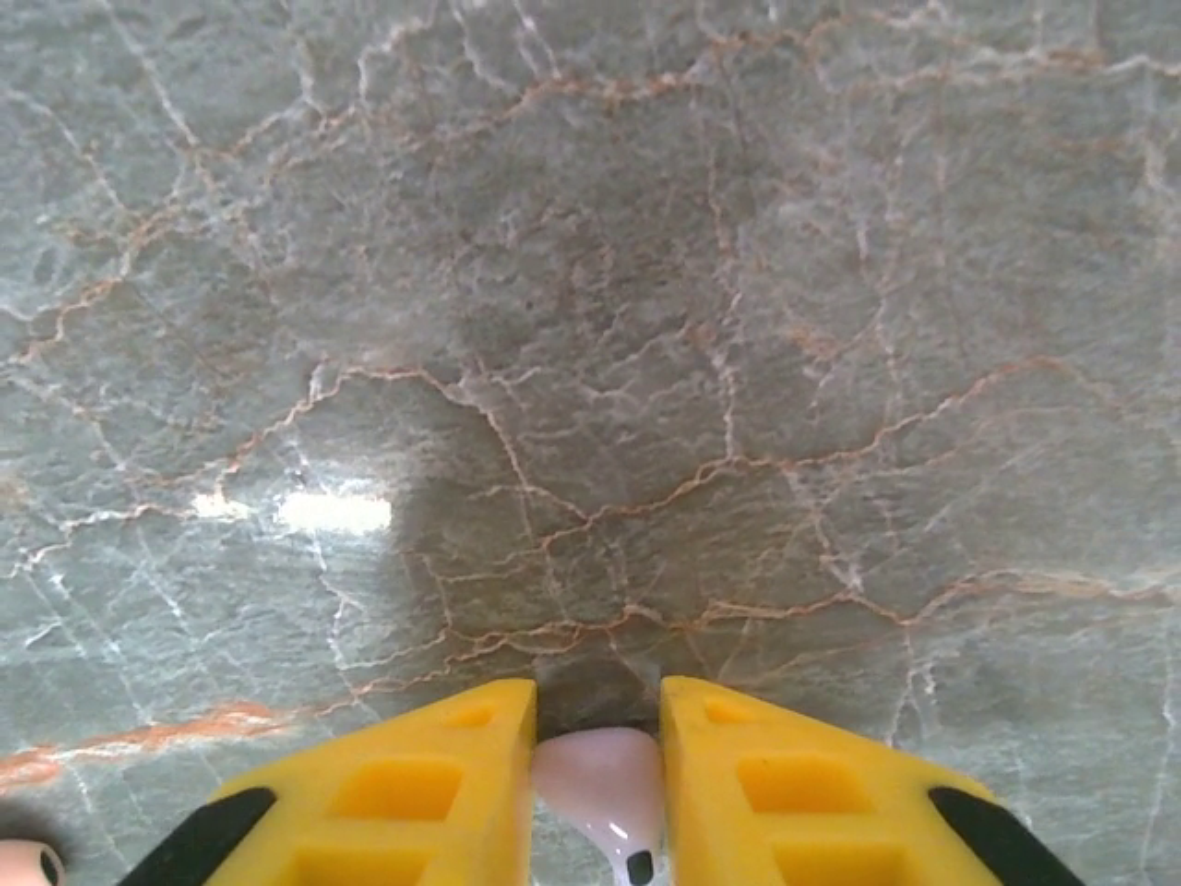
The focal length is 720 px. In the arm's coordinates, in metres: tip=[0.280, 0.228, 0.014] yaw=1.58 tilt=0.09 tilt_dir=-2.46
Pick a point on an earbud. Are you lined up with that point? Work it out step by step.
Earbud: at (596, 776)
Going straight down, the gripper lands at: (600, 708)
Error right in the picture ≈ 0.000 m
Error up in the picture ≈ -0.003 m
Picture right, in the arm's axes = (cos(yaw), sin(yaw)) = (cos(1.58), sin(1.58)) = (-0.009, 1.000)
Picture up, in the arm's axes = (-sin(yaw), cos(yaw)) = (-1.000, -0.009)
Move = error right × picture right + error up × picture up = 0.000 × (-0.009, 1.000) + (-0.003) × (-1.000, -0.009) = (0.003, 0.000) m
New position = tip + move = (0.280, 0.228) + (0.003, 0.000) = (0.283, 0.228) m
Distance to move = √(0.003² + 0.000²) = 0.003 m
Lined up (within 0.02 m)? 0.003 < 0.02, so yes
